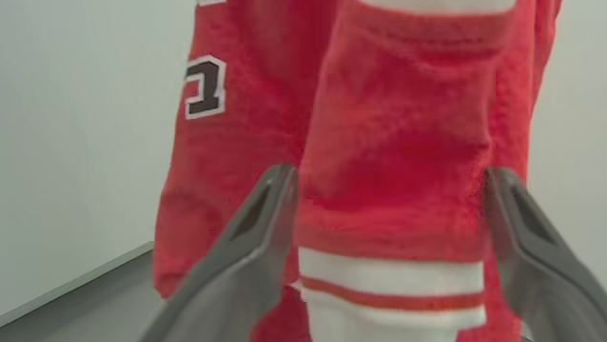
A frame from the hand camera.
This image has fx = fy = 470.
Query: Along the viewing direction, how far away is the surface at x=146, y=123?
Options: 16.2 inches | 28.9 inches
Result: 28.9 inches
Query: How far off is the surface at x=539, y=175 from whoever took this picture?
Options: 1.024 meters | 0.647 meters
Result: 0.647 meters
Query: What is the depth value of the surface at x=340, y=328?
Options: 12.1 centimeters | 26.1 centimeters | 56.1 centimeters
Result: 12.1 centimeters
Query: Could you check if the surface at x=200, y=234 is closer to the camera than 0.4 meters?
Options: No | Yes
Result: Yes
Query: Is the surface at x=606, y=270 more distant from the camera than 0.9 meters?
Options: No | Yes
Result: No
